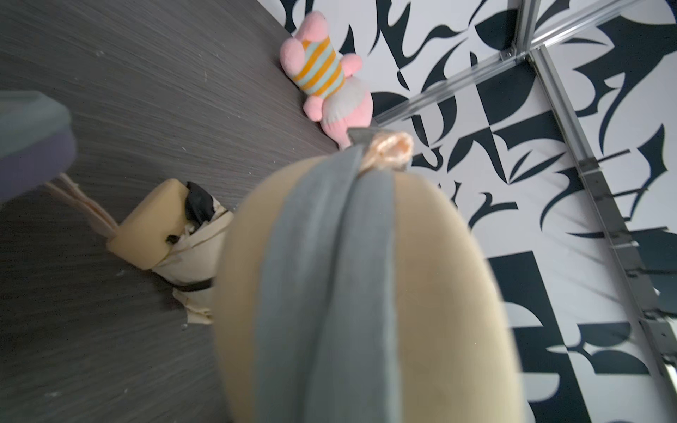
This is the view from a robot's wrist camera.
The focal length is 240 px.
<question>Order the point at <480, 98> and the point at <105, 300> by distance to the camera: which is closest?</question>
<answer>Should be the point at <105, 300>.</answer>
<question>Tell me the distance from the viewpoint to the point at <595, 60>.</question>
<answer>The camera is 56.3 centimetres from the point at <595, 60>.</answer>
<question>So how far away from us is the point at <218, 51> in this picture?</question>
<answer>27.0 centimetres, roughly.</answer>
<question>Give me the depth of the point at <611, 182>.</question>
<answer>Its depth is about 52.7 centimetres.</answer>
<question>please estimate depth for the point at <585, 362></question>
<answer>I'd estimate 52.9 centimetres.</answer>
